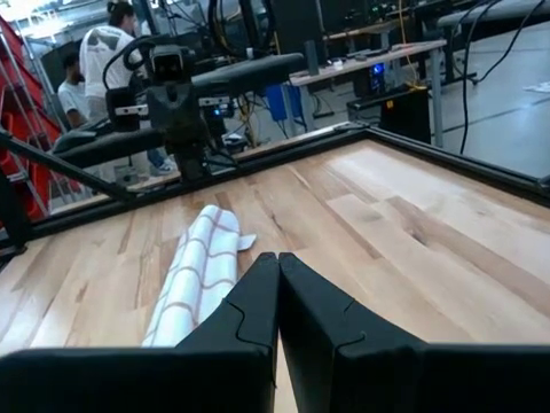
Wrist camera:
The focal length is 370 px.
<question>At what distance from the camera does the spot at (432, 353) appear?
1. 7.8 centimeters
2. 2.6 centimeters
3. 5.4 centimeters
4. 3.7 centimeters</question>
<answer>4. 3.7 centimeters</answer>
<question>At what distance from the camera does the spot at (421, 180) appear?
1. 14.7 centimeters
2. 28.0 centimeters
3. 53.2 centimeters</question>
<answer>3. 53.2 centimeters</answer>
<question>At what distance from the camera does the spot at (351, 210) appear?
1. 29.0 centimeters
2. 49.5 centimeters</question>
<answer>2. 49.5 centimeters</answer>
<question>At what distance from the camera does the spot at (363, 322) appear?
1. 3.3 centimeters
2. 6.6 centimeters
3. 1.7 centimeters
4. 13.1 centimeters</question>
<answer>2. 6.6 centimeters</answer>
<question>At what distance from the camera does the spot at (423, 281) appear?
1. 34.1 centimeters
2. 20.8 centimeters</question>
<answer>1. 34.1 centimeters</answer>
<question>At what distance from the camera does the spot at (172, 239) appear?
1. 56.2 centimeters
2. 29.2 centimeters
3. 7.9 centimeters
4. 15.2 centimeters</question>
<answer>1. 56.2 centimeters</answer>
